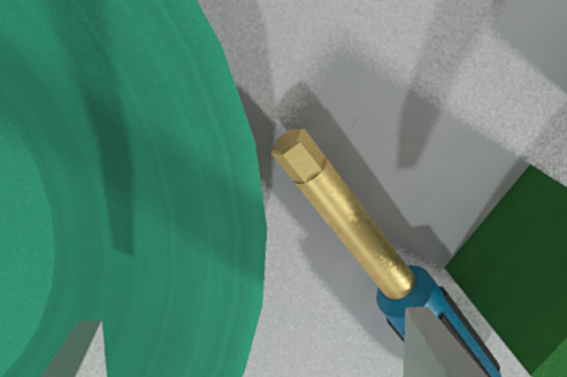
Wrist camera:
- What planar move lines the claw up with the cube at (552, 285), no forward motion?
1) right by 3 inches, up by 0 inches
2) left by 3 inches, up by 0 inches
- 1
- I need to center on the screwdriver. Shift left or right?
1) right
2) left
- 1
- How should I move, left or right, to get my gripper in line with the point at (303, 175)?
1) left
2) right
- 2
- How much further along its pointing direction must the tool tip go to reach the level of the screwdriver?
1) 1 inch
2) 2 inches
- 1
